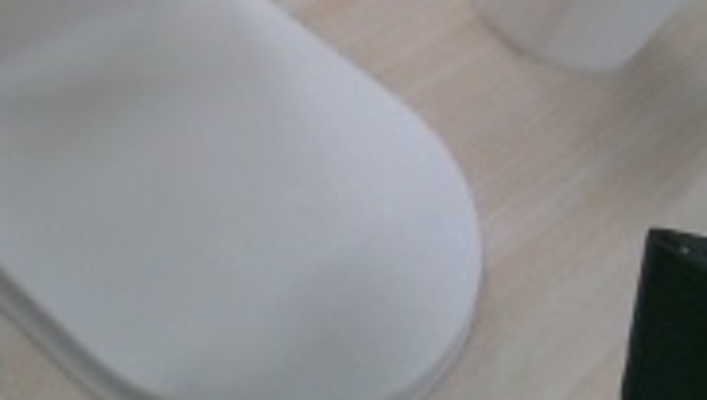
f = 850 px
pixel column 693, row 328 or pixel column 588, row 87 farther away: pixel column 588, row 87
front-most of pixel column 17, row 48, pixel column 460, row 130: pixel column 17, row 48
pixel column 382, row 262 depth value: 181 mm
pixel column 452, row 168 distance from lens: 205 mm
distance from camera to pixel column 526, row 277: 203 mm
